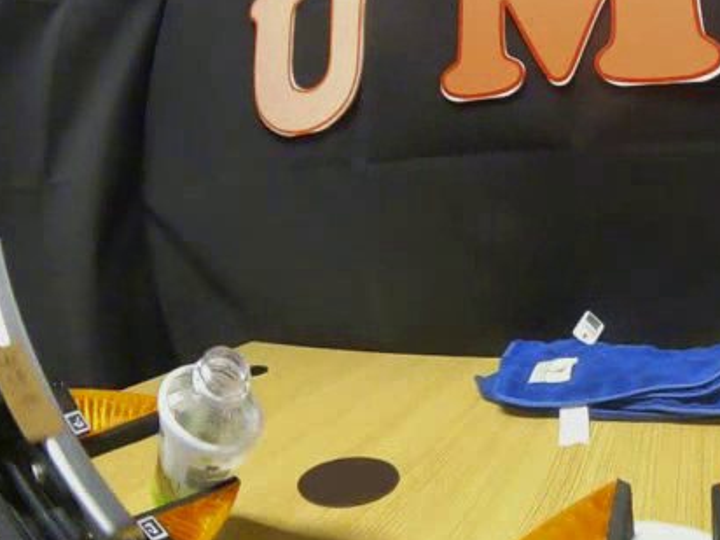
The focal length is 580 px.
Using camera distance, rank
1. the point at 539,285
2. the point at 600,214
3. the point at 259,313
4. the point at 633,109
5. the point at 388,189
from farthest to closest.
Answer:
the point at 259,313 > the point at 388,189 > the point at 539,285 > the point at 600,214 > the point at 633,109

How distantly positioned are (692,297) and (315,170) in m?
0.578

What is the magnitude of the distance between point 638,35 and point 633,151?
0.498 ft

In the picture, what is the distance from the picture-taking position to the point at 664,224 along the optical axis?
1.781 feet

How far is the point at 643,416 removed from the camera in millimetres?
462

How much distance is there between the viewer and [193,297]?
1.002m

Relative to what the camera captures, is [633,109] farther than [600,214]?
No

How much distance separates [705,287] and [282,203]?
649 millimetres

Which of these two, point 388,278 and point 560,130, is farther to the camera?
point 388,278

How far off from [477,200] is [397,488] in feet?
1.357

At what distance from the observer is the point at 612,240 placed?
23.19 inches

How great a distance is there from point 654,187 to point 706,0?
251 mm

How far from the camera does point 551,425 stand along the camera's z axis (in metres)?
0.506

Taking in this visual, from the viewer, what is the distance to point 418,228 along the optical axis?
2.496 ft

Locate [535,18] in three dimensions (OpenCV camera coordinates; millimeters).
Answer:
(180, -340, 583)

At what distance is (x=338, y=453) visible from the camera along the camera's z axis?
0.537 meters

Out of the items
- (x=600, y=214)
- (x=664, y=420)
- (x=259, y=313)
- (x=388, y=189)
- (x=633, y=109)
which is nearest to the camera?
(x=664, y=420)

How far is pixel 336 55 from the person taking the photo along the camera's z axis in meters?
0.783

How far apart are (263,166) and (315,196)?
13.2 cm

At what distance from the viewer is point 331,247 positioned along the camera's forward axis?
34.07 inches

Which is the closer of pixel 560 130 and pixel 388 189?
pixel 560 130

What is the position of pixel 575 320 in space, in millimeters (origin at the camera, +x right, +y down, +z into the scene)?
(266, 73, 652)

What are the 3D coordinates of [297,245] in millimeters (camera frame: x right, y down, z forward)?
(-103, -42, 904)
